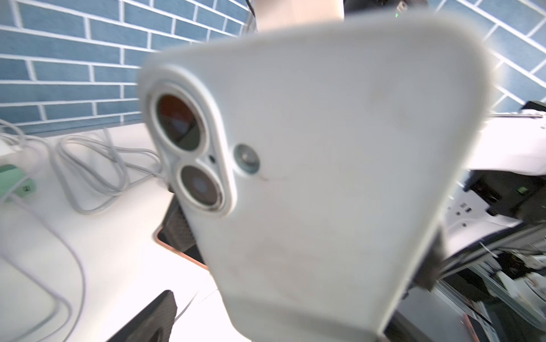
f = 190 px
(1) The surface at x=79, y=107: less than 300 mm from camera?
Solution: No
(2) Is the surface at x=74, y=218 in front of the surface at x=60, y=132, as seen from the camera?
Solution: Yes
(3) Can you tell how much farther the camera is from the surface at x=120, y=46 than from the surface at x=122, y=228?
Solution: That's about 89 mm.
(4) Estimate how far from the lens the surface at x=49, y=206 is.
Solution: Close to 318 mm.
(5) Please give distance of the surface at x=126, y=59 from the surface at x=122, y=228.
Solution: It's about 383 mm.
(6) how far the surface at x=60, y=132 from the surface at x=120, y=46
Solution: Estimated: 220 mm.
